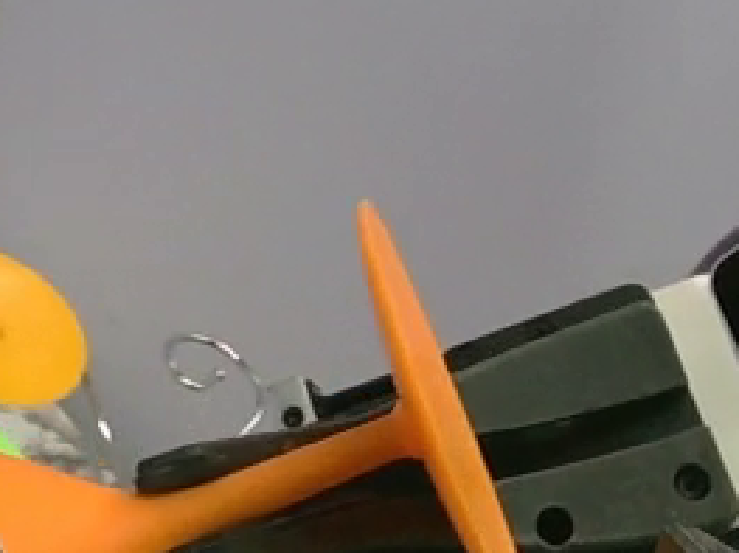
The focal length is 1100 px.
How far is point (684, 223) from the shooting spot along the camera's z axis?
0.770 m

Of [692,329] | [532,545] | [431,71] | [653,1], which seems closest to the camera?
[532,545]

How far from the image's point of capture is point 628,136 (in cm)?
77.9

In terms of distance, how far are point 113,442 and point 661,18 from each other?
0.580 m

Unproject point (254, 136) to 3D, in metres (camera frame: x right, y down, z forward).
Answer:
(-0.092, -0.110, 0.902)

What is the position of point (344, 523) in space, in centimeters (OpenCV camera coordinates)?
(-0.5, 4.4, 19.2)

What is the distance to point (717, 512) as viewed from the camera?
0.742 ft

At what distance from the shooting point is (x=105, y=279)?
97.7 cm

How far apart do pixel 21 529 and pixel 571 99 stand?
0.671 m

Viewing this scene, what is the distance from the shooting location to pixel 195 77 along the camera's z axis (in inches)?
36.16

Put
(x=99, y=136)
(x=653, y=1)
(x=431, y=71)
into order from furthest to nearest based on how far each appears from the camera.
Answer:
1. (x=99, y=136)
2. (x=431, y=71)
3. (x=653, y=1)

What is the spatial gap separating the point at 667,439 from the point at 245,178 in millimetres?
706

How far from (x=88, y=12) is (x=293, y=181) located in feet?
0.771

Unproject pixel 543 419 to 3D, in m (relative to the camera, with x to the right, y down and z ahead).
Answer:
(0.037, 0.030, 0.230)

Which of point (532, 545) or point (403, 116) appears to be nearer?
point (532, 545)

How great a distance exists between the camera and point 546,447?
9.09 inches

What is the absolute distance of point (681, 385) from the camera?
0.241m

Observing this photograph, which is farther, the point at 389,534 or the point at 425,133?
the point at 425,133

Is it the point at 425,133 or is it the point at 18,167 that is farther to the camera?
the point at 18,167

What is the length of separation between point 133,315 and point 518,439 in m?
0.777

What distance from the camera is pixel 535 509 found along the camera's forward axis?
8.57 inches

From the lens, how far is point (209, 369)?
0.940m
